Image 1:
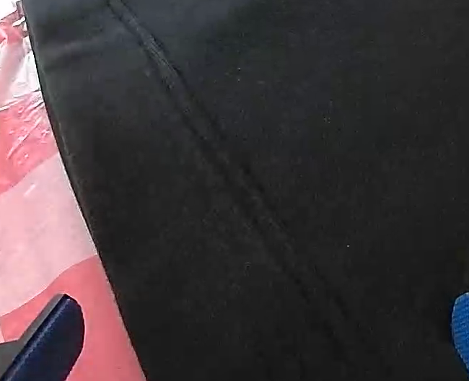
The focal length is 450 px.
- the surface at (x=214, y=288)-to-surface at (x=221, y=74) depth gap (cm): 4.5
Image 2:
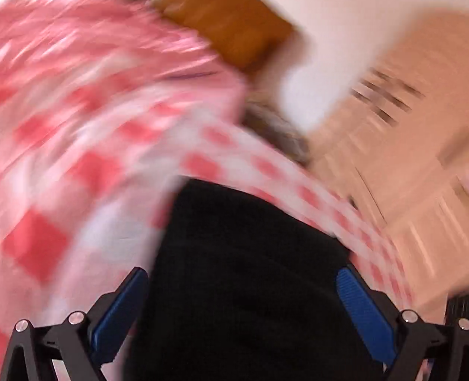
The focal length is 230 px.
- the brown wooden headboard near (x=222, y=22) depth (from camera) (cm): 128.3
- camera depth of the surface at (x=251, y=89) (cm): 167.5
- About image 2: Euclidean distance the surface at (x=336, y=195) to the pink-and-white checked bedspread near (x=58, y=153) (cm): 62.3
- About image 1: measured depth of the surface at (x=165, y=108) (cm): 16.7
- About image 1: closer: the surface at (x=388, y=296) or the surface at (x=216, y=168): surface at (x=388, y=296)
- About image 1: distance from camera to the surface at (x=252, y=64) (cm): 16.9
